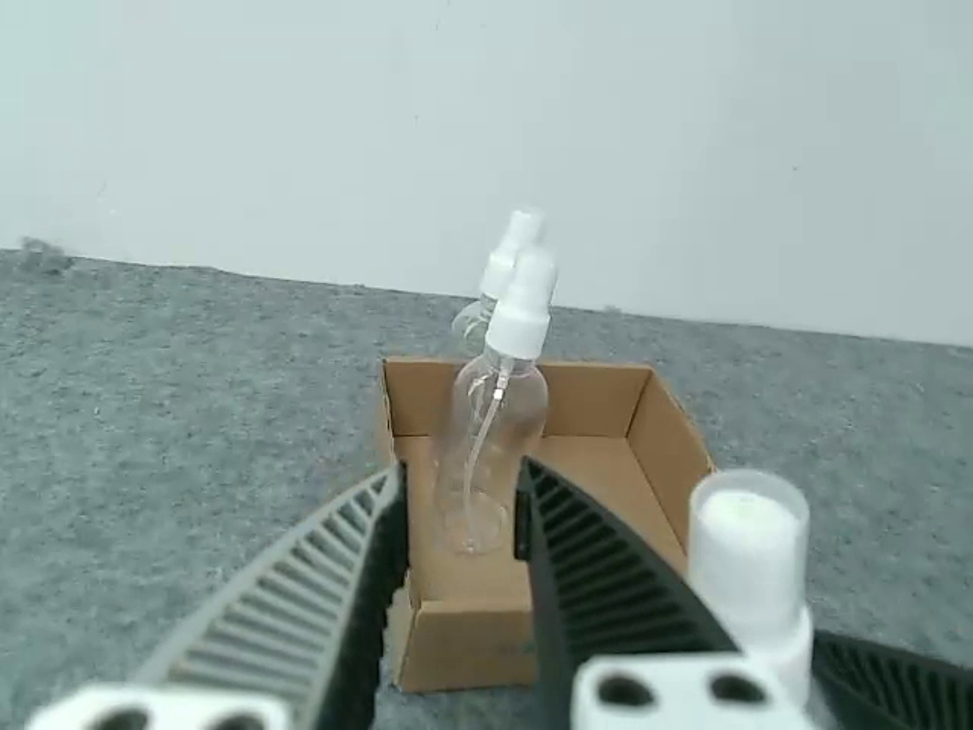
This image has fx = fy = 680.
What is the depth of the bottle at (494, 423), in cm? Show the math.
Actual size ≈ 14.0 cm
Opposite edges: (469, 553), (529, 248)
Size in pixels = sqrt((529 - 469)^2 + (553 - 248)^2) = 311 px
Depth = focal length * actual size / size in pixels = 680 * 14.0 / 311 = 30.6 cm
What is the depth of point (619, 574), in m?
0.090
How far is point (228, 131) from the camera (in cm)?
44.2
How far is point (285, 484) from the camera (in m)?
0.303
